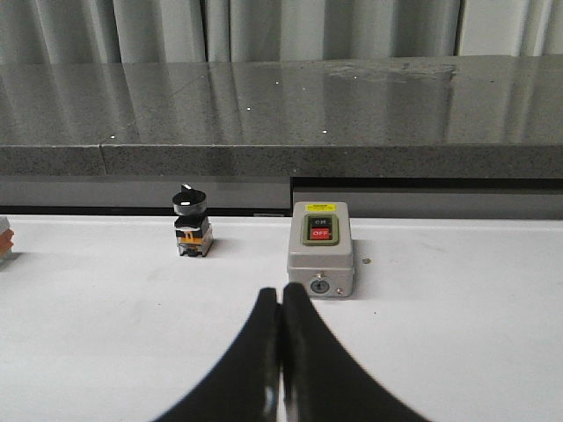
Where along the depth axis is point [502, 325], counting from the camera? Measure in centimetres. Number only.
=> 35.5
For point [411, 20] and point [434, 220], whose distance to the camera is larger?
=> point [411, 20]
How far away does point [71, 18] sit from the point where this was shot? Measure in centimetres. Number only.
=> 108.2
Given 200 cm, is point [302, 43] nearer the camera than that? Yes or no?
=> Yes.
